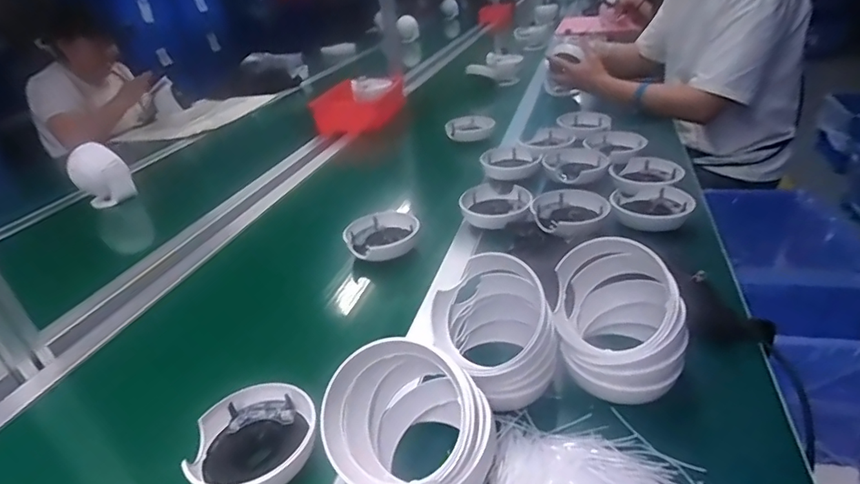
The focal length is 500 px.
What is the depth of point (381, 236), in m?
0.796
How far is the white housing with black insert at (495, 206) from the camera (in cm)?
84.1
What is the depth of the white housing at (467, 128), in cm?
124.6
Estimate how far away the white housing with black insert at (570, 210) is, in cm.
79.4
